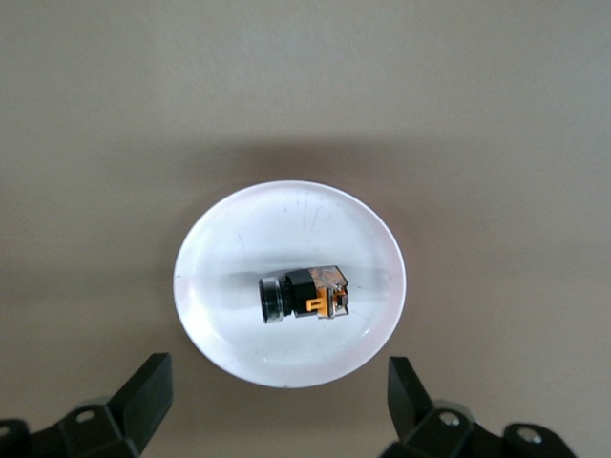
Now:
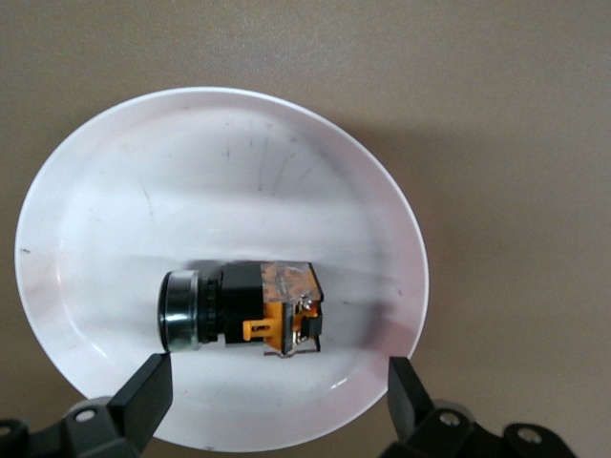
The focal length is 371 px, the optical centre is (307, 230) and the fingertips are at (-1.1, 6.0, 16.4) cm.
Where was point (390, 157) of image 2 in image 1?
[376, 202]
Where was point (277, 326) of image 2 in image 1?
[324, 301]
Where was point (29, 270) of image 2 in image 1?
[180, 286]
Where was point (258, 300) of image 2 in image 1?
[312, 289]
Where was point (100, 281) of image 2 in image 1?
[214, 288]
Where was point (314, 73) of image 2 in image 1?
[328, 164]
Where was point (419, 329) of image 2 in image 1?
[403, 296]
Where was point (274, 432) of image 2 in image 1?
[323, 372]
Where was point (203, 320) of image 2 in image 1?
[285, 303]
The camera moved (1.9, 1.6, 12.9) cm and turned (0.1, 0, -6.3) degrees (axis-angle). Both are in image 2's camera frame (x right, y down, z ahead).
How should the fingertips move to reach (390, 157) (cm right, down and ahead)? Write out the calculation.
In image 1: (376, 202)
Lens distortion: small
Without the rotation = (376, 202) rotated by (-0.1, 0, 6.3) degrees = (379, 210)
Disparity in y = 210 − 157 = 53 px
Pixels from centre = 210 − 230 = -20 px
Depth = (focal length × move down − pixels from centre × move ahead) / disparity = (371 × 1.6 − (-20) × 12.9) / 53 = (593.6 − (-258)) / 53 = 851.6 / 53 = 16.1 cm
Right of the camera = (x − centre x) × depth / focal length = (390 − 307) × 16.1 / 371 = 3.6 cm
Down from the camera = (y − centre y) × depth / focal length = (157 − 230) × 16.1 / 371 = -3.2 cm
Offset = (right, down, depth) − fingertips = (3.6, -3.2, 16.1) − (-1.1, 6.0, 16.4) = (4.7, -9.2, -0.3) cm
Between the fingers? no
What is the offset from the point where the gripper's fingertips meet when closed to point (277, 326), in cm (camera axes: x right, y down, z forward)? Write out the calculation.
In image 1: (324, 301)
Lens distortion: small
Without the rotation = (324, 301) rotated by (-0.1, 0, 6.3) degrees = (316, 303)
Disparity in x = 316 − 277 = 39 px
Pixels from centre = 316 − 307 = 9 px
Depth = (focal length × move right − pixels from centre × move ahead) / disparity = (371 × 1.9 − 9 × 12.9) / 39 = (704.9 − 116.1) / 39 = 588.8 / 39 = 15.1 cm
Right of the camera = (x − centre x) × depth / focal length = (277 − 307) × 15.1 / 371 = -1.2 cm
Down from the camera = (y − centre y) × depth / focal length = (326 − 230) × 15.1 / 371 = 3.9 cm
Offset = (right, down, depth) − fingertips = (-1.2, 3.9, 15.1) − (-1.1, 6.0, 16.4) = (-0.1, -2.1, -1.3) cm
Between the fingers? no
